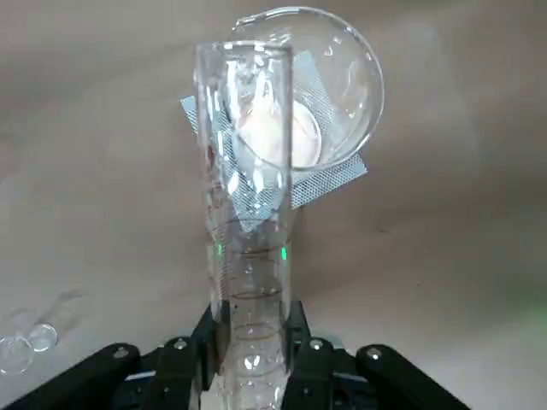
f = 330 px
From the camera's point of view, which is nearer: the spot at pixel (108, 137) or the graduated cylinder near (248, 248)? the graduated cylinder near (248, 248)
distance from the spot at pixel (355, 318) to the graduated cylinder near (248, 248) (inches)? 14.3 in
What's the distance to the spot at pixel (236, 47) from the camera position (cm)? 10.4 cm
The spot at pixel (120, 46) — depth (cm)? 41.5 cm
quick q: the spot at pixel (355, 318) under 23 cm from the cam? no
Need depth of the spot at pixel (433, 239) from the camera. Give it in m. 0.449 m
